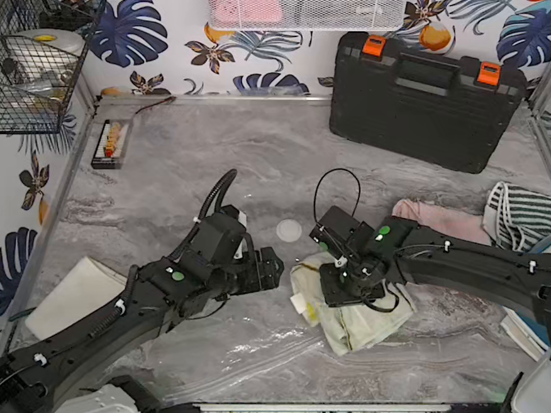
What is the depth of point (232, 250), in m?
0.673
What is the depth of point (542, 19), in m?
1.083
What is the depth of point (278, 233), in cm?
97.7
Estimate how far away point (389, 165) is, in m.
1.110
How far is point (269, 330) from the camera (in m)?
0.869
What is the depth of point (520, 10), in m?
1.062
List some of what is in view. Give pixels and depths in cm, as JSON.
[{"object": "black wire basket", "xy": [15, 64], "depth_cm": 85.9}, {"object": "pink triangular object", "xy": [252, 0], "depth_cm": 89.9}, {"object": "black white striped towel", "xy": [512, 214], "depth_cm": 98.3}, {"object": "black plastic tool case", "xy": [380, 95], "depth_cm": 93.8}]
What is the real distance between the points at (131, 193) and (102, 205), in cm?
6.7
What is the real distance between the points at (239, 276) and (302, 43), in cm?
62.1
